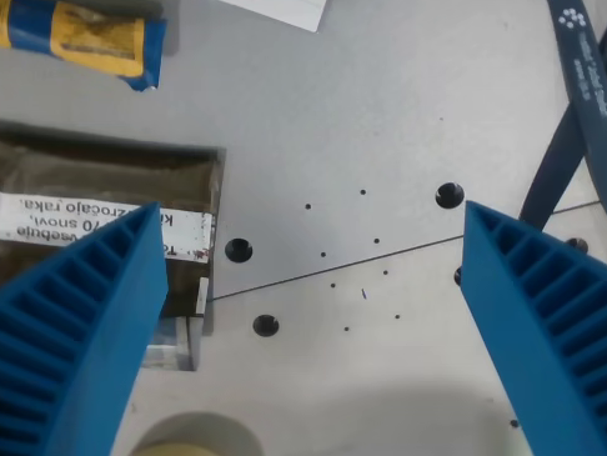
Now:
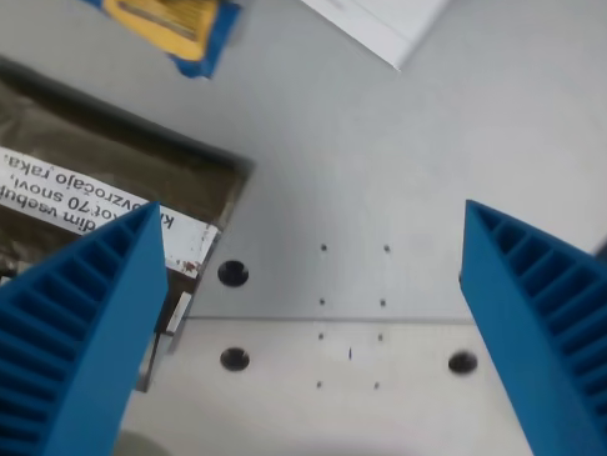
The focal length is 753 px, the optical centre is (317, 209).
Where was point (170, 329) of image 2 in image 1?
[199, 312]
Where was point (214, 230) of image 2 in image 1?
[209, 217]
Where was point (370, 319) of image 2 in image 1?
[370, 258]
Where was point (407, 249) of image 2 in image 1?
[381, 187]
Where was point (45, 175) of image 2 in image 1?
[57, 208]
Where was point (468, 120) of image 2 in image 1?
[395, 58]
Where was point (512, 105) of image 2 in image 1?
[429, 34]
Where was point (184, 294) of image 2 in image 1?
[202, 279]
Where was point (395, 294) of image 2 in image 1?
[384, 230]
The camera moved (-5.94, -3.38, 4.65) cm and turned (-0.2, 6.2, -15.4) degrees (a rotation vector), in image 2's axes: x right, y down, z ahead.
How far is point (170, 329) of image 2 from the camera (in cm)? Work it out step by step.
In image 1: (199, 312)
Lens distortion: small
Without the rotation = (199, 312) rotated by (0.2, -6.2, 15.4) degrees = (91, 265)
Shift in x = 91 - 170 = -79 px
Pixels from centre = 91 - 317 = -226 px
Depth = (focal length × move right - pixels from centre × move ahead) / shift = (753 × (-5.94) - (-226) × 4.65) / (-79) = (-4472.82 - (-1050.9)) / (-79) = -3421.92 / (-79) = 43.3 cm
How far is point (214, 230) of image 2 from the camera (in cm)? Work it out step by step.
In image 1: (209, 217)
Lens distortion: small
Without the rotation = (209, 217) rotated by (0.2, -6.2, 15.4) degrees = (127, 174)
Shift in x = 127 - 214 = -87 px
Pixels from centre = 127 - 317 = -190 px
Depth = (focal length × move right - pixels from centre × move ahead) / shift = (753 × (-5.94) - (-190) × 4.65) / (-87) = (-4472.82 - (-883.5)) / (-87) = -3589.32 / (-87) = 41.3 cm
